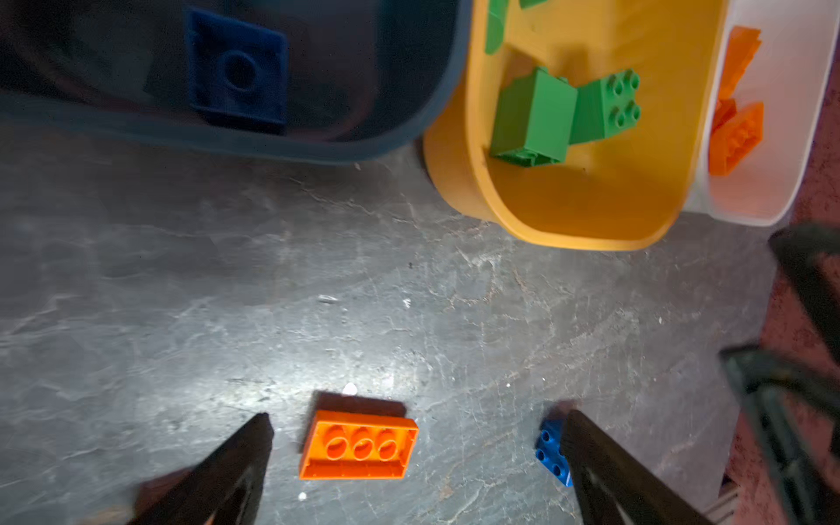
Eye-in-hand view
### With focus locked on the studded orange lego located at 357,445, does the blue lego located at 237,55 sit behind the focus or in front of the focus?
in front of the focus

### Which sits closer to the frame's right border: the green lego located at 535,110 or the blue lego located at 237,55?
the green lego

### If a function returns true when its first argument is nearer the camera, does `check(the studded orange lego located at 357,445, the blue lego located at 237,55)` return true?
no

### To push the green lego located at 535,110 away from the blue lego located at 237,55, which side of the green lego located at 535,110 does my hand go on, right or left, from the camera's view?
left

